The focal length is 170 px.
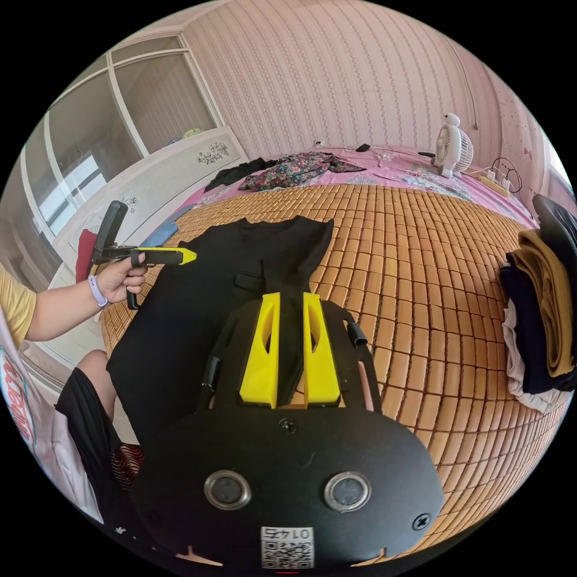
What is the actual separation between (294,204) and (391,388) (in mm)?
475

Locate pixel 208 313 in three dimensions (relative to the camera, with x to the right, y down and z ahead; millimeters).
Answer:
(-139, 34, 268)

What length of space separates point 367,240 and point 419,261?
0.327 feet

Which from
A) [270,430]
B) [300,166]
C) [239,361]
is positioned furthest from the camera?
[300,166]

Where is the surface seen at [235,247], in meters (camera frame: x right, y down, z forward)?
(-0.127, -0.107, 0.375)

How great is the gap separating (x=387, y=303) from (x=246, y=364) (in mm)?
199

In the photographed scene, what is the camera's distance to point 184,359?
222 mm

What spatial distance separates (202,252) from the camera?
405 millimetres

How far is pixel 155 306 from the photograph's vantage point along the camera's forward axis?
1.070 feet

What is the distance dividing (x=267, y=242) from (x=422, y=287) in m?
0.301

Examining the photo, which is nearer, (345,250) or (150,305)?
(345,250)

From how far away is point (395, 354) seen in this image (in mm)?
157

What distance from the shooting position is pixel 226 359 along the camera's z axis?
0.070 metres

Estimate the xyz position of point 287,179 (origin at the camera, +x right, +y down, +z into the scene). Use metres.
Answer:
(-0.006, -0.442, 0.567)

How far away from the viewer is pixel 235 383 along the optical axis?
0.198 ft

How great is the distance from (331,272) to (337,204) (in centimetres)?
24.2

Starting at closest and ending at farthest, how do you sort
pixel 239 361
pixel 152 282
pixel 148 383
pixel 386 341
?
pixel 239 361, pixel 386 341, pixel 148 383, pixel 152 282

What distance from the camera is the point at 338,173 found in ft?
1.760

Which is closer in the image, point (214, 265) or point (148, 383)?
point (148, 383)

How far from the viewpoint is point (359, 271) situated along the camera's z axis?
0.798 ft

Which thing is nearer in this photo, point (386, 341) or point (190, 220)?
point (386, 341)

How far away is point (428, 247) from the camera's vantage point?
0.232 metres

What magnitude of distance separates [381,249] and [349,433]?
284mm
